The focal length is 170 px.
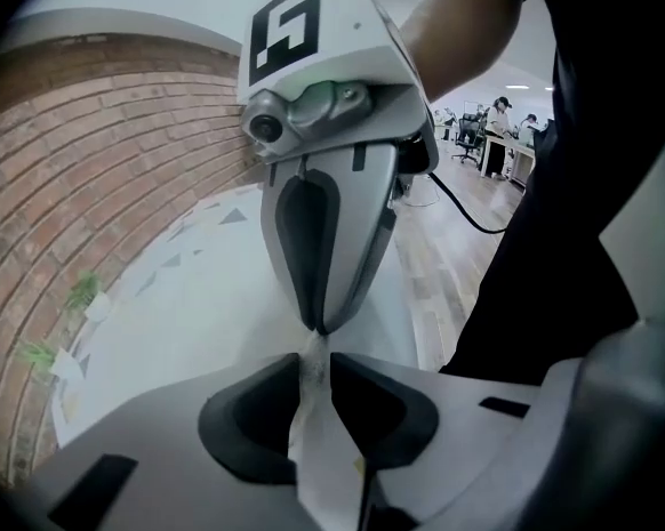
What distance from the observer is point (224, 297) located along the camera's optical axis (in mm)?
170

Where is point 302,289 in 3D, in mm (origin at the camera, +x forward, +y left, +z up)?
(116, 21, -17)

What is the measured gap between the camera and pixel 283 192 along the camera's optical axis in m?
0.115

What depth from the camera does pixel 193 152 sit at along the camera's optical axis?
18.24 inches

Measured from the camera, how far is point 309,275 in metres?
0.121

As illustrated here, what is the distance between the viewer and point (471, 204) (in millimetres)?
1834

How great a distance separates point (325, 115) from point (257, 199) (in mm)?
370

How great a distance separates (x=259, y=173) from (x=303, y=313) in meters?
1.095

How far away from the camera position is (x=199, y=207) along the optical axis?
1.542ft

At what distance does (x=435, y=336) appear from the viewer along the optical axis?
2.781 ft

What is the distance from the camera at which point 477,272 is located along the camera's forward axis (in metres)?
1.116

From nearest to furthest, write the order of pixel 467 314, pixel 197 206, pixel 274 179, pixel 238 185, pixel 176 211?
pixel 274 179, pixel 176 211, pixel 197 206, pixel 238 185, pixel 467 314

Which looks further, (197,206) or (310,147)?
(197,206)

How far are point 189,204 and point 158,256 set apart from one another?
0.298 m

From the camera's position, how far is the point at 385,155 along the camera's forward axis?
81 millimetres

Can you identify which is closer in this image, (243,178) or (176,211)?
(176,211)

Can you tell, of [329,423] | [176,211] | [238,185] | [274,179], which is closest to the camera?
[329,423]

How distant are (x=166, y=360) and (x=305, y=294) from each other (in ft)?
0.553

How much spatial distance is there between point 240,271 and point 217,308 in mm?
57

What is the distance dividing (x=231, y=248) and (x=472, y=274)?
1.484 m

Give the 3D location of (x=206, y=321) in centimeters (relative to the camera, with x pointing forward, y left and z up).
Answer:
(14.8, 13.2, -5.9)

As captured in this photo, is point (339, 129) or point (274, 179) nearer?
point (339, 129)

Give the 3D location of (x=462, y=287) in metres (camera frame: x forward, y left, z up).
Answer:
(1.050, -0.900, -0.144)
